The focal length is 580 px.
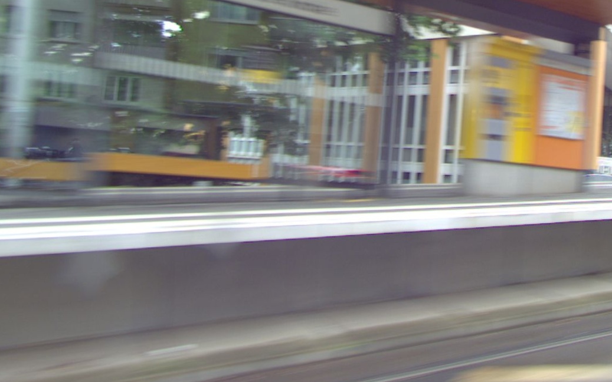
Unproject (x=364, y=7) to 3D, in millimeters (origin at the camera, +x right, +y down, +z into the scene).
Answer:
(714, -2177, 7009)

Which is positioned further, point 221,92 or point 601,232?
point 221,92

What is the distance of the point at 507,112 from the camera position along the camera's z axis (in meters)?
7.56

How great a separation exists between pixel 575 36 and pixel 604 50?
18.2 m

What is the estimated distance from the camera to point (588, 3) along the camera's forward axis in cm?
781

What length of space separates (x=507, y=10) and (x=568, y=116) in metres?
1.71

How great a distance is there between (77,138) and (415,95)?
21.2 meters

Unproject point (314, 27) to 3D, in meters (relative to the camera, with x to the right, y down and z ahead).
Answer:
(0.23, -4.13, 15.13)

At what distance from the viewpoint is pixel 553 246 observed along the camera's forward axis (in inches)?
246

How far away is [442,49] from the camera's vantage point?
24222mm

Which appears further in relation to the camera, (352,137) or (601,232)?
(352,137)

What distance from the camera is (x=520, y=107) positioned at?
7.61 m

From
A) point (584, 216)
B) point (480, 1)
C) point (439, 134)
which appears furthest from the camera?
point (439, 134)

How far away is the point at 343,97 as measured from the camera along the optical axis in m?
28.8

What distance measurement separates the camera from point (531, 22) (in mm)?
8198

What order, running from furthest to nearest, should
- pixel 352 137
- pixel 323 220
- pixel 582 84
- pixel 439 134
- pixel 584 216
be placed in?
pixel 352 137
pixel 439 134
pixel 582 84
pixel 584 216
pixel 323 220

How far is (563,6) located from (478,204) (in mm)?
4417

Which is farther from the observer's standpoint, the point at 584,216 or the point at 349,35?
the point at 349,35

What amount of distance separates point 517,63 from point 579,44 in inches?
60.8

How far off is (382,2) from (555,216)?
129 inches

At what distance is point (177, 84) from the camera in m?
16.3

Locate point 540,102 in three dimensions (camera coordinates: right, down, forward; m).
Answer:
(3.26, -1.17, 7.66)

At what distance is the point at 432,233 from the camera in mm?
5635
